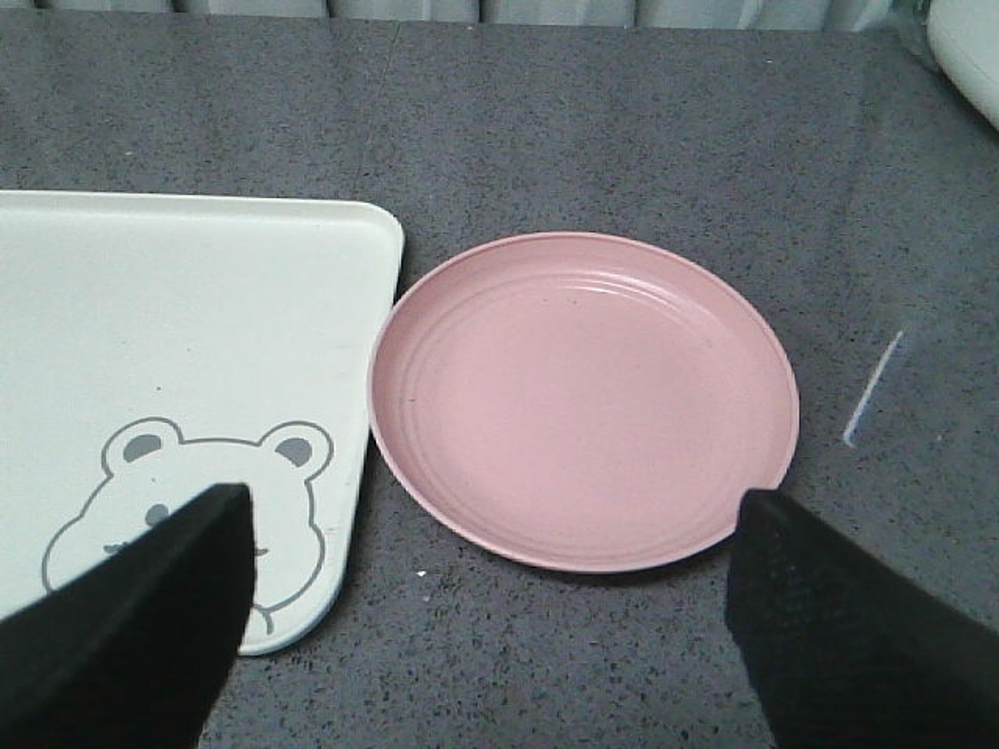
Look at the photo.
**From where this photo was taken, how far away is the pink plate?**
15.1 inches

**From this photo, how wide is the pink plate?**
7.6 inches

